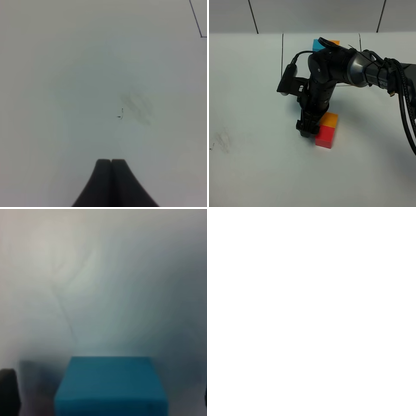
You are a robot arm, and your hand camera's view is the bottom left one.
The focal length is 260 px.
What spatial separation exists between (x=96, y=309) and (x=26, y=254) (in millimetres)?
41

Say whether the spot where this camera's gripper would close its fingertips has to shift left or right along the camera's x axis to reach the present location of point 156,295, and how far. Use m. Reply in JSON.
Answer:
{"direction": "right", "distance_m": 0.024}

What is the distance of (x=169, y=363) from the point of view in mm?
131

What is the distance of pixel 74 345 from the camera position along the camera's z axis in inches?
5.10

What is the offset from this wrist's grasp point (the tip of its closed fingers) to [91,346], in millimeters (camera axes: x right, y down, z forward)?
(-7, -13, 10)

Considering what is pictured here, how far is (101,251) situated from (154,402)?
0.224ft

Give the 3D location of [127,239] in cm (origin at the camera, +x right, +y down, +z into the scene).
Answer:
(1.1, -3.3, 11.9)

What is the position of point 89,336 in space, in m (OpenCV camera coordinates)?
(-0.007, 0.012, 0.129)

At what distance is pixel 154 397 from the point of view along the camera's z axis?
95mm

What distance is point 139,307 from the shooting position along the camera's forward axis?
0.13 meters

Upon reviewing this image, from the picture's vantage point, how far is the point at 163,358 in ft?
0.43

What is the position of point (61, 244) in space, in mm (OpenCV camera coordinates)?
(-19, -31, 121)

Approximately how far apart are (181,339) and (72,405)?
63mm

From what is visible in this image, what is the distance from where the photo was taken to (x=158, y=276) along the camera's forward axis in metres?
0.12

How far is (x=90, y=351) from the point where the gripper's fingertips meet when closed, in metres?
0.02

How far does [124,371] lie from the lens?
0.12 metres

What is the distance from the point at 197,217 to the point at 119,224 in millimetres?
34

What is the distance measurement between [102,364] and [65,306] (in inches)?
1.29

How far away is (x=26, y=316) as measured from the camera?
0.13 meters

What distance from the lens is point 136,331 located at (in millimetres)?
128

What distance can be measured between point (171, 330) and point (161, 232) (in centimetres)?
4.6
